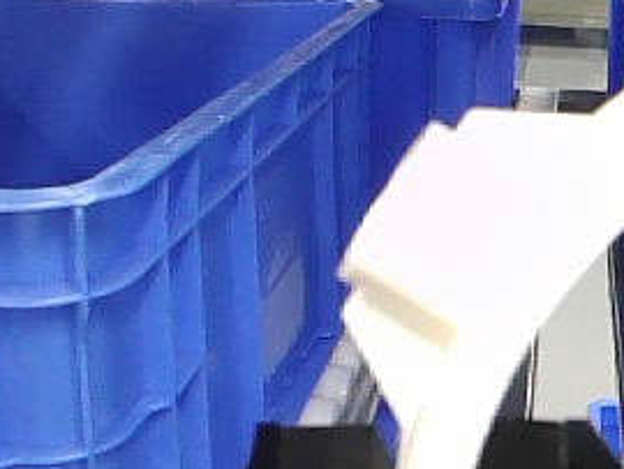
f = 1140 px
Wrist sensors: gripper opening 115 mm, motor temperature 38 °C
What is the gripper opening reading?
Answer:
The gripper opening reads 115 mm.
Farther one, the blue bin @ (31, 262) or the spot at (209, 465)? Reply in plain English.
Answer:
Between the spot at (209, 465) and the blue bin @ (31, 262), the one that lies farther from the camera is the spot at (209, 465).
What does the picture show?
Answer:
A close view of blue ribbed plastic bins, with a bright white object in front of them on the right and dark gripper parts along the bottom edge.
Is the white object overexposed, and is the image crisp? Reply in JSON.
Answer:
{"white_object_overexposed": true, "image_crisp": false}
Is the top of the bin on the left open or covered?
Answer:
The top of the bin on the left is open.
